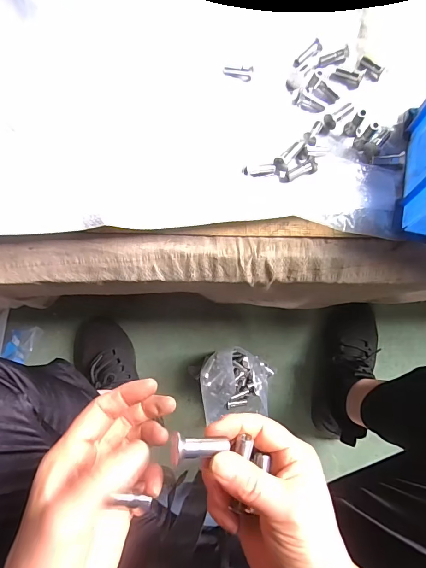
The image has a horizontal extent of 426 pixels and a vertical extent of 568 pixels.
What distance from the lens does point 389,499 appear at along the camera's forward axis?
322 millimetres

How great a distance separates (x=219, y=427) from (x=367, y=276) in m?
0.270

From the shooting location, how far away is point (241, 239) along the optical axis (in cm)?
39.1

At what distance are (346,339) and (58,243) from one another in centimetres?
47.4

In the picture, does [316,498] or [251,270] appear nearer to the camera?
[316,498]

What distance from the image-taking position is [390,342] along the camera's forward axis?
2.178 feet

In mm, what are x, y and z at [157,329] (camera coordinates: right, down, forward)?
(-109, 89, 692)

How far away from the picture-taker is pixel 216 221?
383mm

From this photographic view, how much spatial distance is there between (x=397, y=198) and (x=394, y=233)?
4.1cm

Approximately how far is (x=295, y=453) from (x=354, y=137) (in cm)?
35.3

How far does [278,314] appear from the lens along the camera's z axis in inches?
26.09

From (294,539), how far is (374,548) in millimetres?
186

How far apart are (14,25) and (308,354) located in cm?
63.7

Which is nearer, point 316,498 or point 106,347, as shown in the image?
point 316,498

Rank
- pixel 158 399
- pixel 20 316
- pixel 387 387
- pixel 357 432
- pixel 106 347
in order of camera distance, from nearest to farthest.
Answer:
1. pixel 158 399
2. pixel 387 387
3. pixel 357 432
4. pixel 106 347
5. pixel 20 316

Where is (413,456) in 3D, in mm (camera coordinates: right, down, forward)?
(233, 201, 411)

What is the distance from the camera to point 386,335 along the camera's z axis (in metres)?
0.667

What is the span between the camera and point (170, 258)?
391mm

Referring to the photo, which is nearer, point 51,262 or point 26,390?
point 26,390

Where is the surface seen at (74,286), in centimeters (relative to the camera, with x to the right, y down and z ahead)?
(-22.6, 0.4, 57.7)

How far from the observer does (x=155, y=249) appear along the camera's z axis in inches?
15.30

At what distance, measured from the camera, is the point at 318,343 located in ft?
2.157

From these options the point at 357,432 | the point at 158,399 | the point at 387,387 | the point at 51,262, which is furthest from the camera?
the point at 357,432
